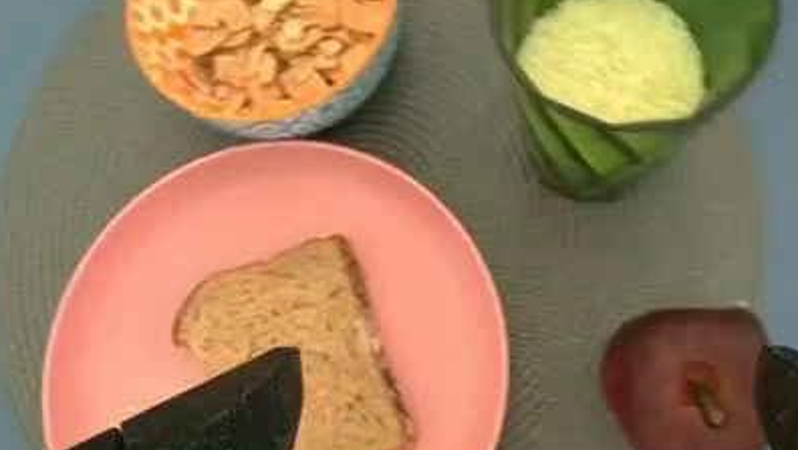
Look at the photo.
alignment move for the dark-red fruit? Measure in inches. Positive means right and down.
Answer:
(+2.5, +2.3)
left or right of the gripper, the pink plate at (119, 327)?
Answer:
left
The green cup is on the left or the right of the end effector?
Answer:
right
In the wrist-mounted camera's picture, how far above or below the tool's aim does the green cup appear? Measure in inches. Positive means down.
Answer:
-1.9
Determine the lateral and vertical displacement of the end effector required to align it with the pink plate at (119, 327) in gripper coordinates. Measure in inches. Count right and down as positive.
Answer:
(-6.5, +2.9)
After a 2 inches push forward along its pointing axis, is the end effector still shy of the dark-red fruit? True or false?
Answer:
True
